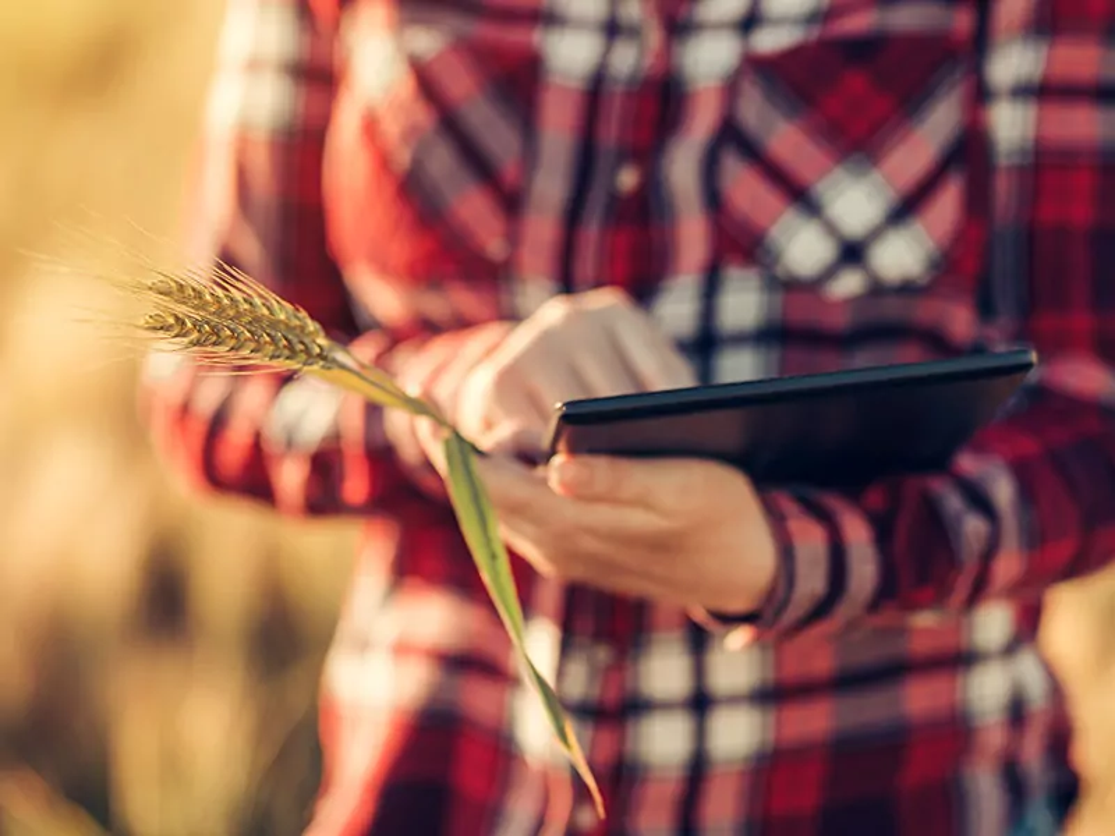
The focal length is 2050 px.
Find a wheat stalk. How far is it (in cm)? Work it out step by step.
Pixel: (305, 347)
Edge pixels: (155, 268), (602, 815)
Span in the image = sqrt((602 - 155)**2 + (815 - 268)**2) = 706 px
Actual span ~ 29.1 cm
Distance from the camera = focal length * actual span / span in the image = 2050 * 29.1 / 706 = 84.5 cm
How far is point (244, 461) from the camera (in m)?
1.170
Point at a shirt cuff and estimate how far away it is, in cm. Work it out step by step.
Pixel: (810, 570)
Edge pixels: (737, 647), (859, 509)
Span in the image = sqrt((859 - 737)**2 + (647 - 509)**2) = 184 px
Actual span ~ 9.2 cm
Distance from the camera = focal length * actual span / span in the image = 2050 * 9.2 / 184 = 102.5 cm
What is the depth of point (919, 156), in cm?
108.4
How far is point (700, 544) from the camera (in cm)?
98.5
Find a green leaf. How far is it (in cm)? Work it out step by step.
Pixel: (503, 588)
Edge pixels: (448, 438), (601, 817)
Span in the image = sqrt((601 - 448)**2 + (817 - 438)**2) = 409 px
Actual span ~ 17.4 cm
Distance from the camera = focal length * actual span / span in the image = 2050 * 17.4 / 409 = 87.2 cm
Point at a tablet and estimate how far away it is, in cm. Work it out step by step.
Pixel: (810, 420)
Edge pixels: (551, 440), (1006, 403)
Span in the image = sqrt((1006 - 551)**2 + (440 - 403)**2) = 457 px
Actual span ~ 20.8 cm
Distance from the camera = focal length * actual span / span in the image = 2050 * 20.8 / 457 = 93.3 cm
